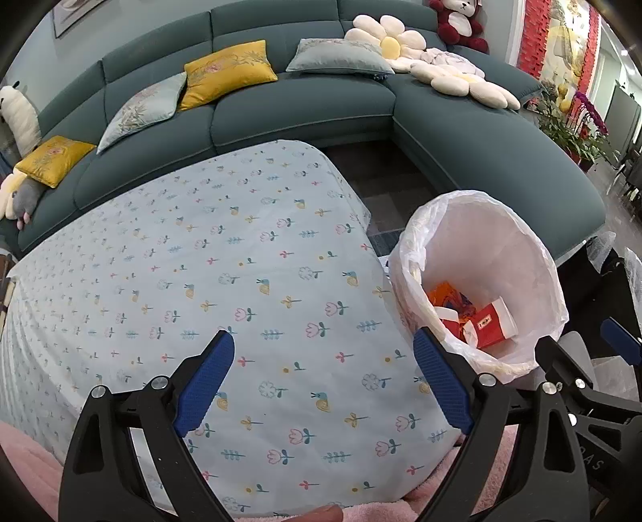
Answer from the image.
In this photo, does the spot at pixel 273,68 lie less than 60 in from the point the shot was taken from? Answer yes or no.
yes
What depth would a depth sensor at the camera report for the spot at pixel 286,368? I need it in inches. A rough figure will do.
roughly 9 in
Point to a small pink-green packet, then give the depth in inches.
not in view
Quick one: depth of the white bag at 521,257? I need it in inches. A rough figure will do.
roughly 12 in
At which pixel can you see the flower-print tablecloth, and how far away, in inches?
200,261, 12 in
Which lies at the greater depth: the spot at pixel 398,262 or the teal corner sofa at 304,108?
the teal corner sofa at 304,108
